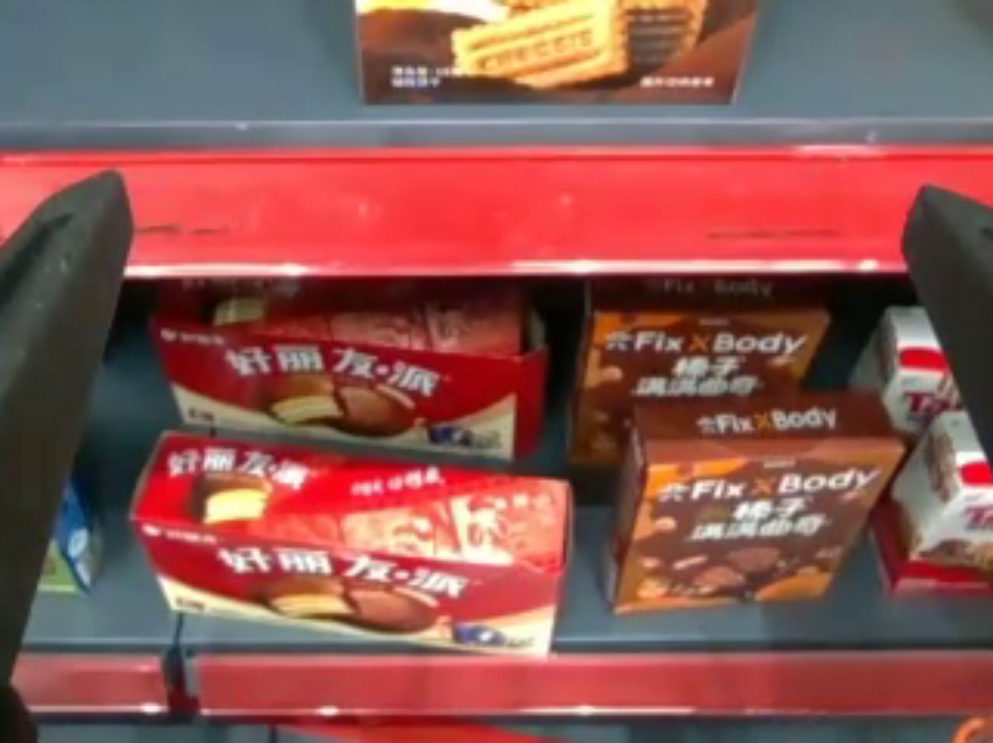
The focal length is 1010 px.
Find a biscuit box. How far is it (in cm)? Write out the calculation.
Pixel: (406, 552)
Opposite edges: (135, 518), (562, 572)
Apparent size = √((562 - 135)² + (572 - 518)²) = 430 px
Physical size ≈ 22.1 cm
Depth = focal length · physical size / apparent size = 1010 · 22.1 / 430 = 51.9 cm
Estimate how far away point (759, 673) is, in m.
0.56
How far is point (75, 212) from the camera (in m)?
0.11
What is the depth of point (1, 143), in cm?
28.5
